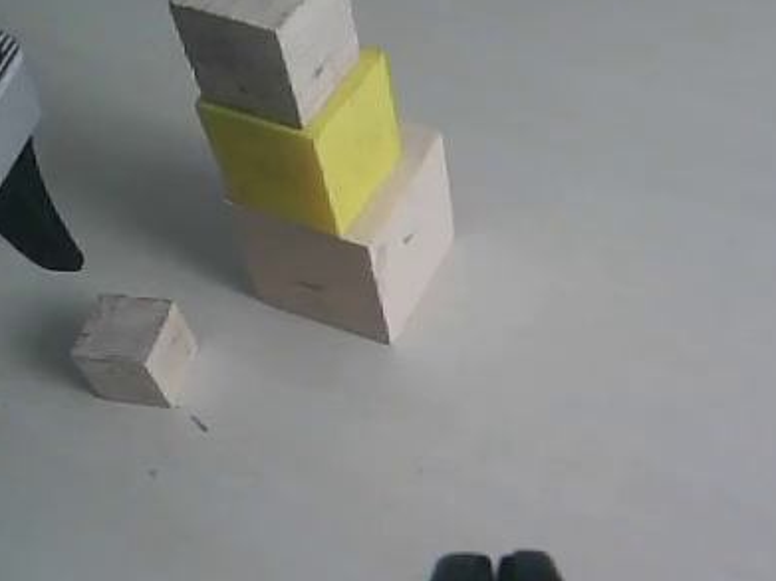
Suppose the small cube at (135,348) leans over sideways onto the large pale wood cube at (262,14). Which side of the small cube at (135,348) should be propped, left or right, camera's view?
right

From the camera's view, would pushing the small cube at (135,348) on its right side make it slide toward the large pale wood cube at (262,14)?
no

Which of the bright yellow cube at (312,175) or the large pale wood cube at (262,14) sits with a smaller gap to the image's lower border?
the bright yellow cube

